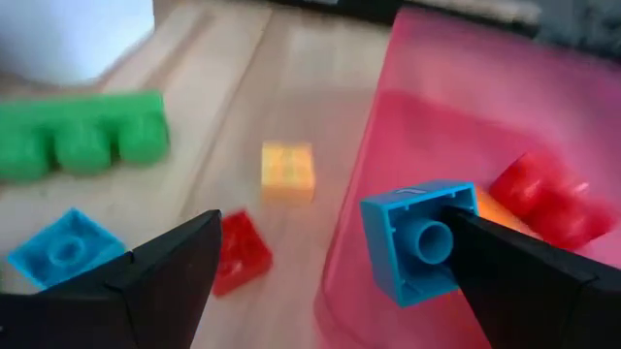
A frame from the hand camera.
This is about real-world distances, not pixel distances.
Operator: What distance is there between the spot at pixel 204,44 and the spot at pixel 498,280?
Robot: Approx. 0.305m
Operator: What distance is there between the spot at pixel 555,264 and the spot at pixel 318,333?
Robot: Approx. 0.117m
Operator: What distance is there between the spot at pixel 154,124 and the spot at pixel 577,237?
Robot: Approx. 0.263m
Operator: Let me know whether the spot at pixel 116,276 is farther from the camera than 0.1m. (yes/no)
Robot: No
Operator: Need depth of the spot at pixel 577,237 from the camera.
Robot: Approx. 0.186m
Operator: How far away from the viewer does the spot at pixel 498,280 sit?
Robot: Approx. 0.080m
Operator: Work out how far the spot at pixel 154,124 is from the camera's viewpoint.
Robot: Approx. 0.192m
